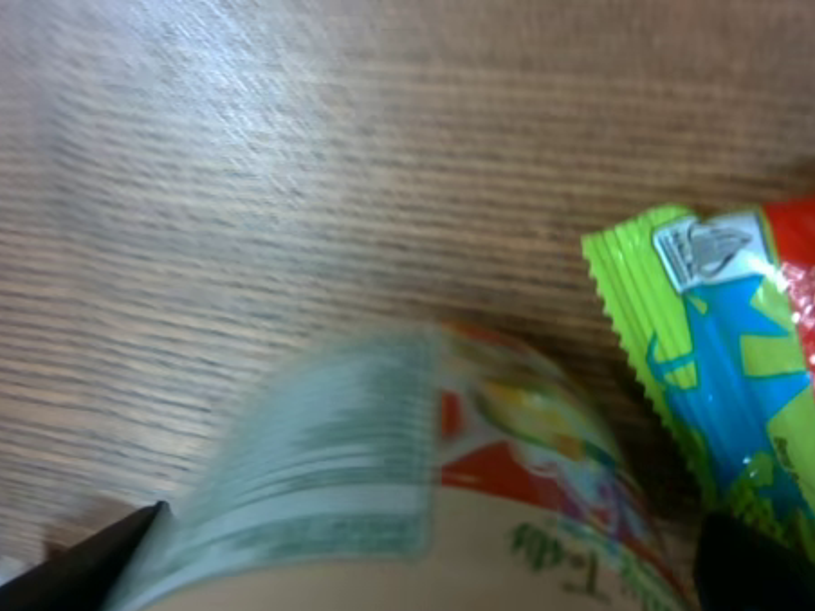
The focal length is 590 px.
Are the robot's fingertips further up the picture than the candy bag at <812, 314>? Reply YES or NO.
NO.

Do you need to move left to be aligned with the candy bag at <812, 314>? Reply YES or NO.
NO.

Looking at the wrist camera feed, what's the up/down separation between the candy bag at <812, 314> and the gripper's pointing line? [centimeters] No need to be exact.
4 centimetres up.

